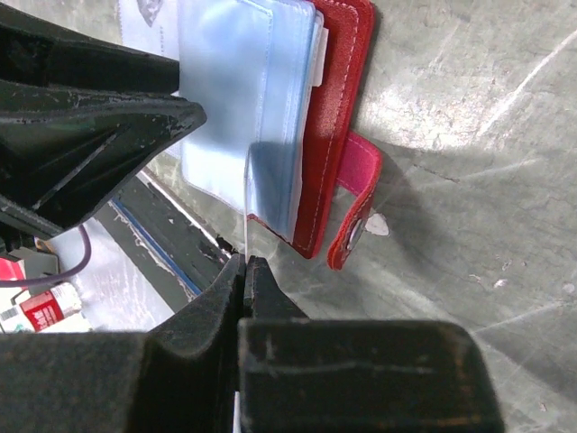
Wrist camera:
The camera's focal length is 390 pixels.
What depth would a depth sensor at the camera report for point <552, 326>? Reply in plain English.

The image puts point <552, 326> at a depth of 11.4 cm.

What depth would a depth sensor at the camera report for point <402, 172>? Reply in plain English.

The image puts point <402, 172> at a depth of 13.1 cm.

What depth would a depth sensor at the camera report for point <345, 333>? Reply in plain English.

The image puts point <345, 333> at a depth of 3.4 cm.

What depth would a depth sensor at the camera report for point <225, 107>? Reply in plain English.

The image puts point <225, 107> at a depth of 16.9 cm.

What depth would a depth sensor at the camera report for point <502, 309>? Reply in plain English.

The image puts point <502, 309> at a depth of 12.3 cm.

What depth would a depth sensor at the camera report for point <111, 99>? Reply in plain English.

The image puts point <111, 99> at a depth of 13.9 cm.

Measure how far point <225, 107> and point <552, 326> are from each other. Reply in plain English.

From point <225, 107> to point <552, 326> it is 14.0 cm.

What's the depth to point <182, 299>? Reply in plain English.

Looking through the camera, point <182, 299> is about 30.5 cm away.

